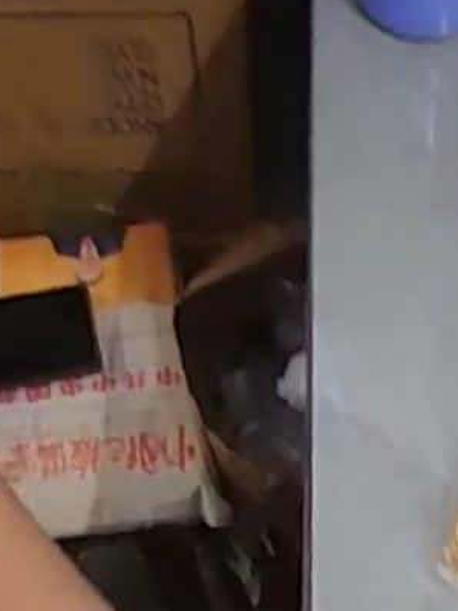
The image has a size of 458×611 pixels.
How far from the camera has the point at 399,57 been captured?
0.559 m

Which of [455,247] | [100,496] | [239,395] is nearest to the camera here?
[455,247]

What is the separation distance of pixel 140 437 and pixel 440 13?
0.357 meters

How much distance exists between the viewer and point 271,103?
1.158m

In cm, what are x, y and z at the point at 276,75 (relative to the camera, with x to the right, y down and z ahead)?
(5.4, -24.1, 114.7)

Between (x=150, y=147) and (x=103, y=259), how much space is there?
0.095 m

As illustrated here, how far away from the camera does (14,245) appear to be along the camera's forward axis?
86.7cm

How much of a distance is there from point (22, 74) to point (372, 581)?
529mm

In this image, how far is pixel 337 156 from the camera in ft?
1.733

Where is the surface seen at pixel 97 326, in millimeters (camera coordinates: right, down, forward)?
(-98, 18, 794)

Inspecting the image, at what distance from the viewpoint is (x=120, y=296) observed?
84.9 centimetres

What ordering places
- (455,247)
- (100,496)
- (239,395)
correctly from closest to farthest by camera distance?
(455,247) → (100,496) → (239,395)

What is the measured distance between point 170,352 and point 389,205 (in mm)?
323

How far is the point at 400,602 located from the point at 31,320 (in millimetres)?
479

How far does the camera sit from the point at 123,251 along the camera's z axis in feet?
2.792

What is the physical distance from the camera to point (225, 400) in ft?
2.999

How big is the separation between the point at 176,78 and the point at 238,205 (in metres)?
0.139

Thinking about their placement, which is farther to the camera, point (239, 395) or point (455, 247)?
point (239, 395)

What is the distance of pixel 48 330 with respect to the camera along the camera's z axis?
798mm

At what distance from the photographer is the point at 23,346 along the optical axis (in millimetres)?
795

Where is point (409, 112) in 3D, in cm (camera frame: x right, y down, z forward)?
(9.2, -9.6, 53.1)
